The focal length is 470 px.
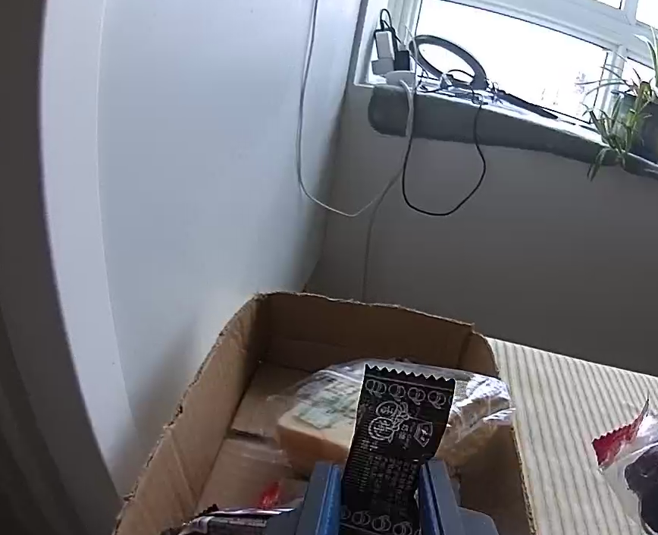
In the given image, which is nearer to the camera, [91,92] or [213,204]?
[91,92]

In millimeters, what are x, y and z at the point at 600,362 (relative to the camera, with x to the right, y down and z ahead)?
(529, 169, 789)

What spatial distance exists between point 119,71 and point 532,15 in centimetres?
146.0

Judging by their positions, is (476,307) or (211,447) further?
(476,307)

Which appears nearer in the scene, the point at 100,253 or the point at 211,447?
the point at 100,253

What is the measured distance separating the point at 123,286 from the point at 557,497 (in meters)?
0.295

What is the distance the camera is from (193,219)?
11.52 inches

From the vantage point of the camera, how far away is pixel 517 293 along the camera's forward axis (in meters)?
0.783

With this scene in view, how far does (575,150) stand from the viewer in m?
0.680

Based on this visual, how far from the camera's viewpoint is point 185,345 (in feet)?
1.017

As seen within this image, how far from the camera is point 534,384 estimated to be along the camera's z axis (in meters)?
0.366

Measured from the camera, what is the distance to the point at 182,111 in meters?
0.244

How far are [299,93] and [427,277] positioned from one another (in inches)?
17.21

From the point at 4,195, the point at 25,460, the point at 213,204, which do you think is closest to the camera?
the point at 4,195

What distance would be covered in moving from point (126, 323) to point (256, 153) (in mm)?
213

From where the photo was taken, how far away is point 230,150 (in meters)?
0.333

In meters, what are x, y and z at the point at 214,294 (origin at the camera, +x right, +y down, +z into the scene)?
(-0.089, 0.019, 0.357)

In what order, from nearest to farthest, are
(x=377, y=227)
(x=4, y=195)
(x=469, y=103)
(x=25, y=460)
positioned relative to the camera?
1. (x=4, y=195)
2. (x=25, y=460)
3. (x=469, y=103)
4. (x=377, y=227)

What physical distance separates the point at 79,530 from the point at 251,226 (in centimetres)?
28.7

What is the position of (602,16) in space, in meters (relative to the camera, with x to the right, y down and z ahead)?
(0.821, -0.858, 1.156)

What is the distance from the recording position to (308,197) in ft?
2.070

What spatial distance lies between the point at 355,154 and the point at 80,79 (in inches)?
25.17

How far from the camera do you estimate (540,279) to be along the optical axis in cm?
76.4
